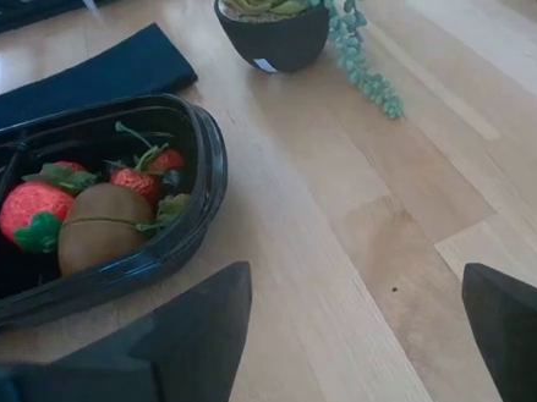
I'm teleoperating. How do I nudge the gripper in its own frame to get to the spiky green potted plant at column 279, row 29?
4.6 cm left, 8.6 cm up, 24.4 cm forward
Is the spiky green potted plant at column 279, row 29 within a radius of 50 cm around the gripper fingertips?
yes
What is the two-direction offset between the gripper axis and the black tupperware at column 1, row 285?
19.4 cm left, 5.8 cm down
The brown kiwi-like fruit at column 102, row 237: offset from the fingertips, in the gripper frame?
13.7 cm left, 3.3 cm down, 11.1 cm forward
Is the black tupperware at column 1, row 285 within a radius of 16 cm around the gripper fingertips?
no
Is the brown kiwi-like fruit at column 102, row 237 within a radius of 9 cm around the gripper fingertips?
no
